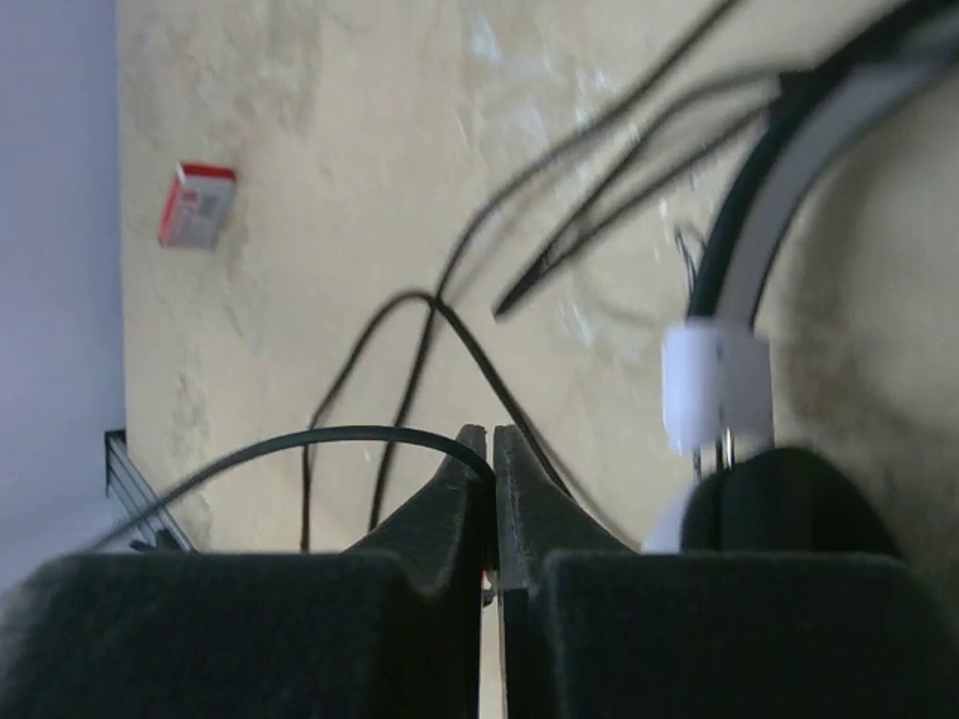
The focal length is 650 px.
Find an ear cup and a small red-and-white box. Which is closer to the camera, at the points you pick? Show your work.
Ear cup: at (778, 505), depth ≈ 14.6 cm
Small red-and-white box: at (201, 195), depth ≈ 47.0 cm
Compare the depths: 14.6 < 47.0
Closer: ear cup
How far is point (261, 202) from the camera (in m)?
0.45
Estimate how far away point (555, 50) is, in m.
0.26
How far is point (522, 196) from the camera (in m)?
0.28
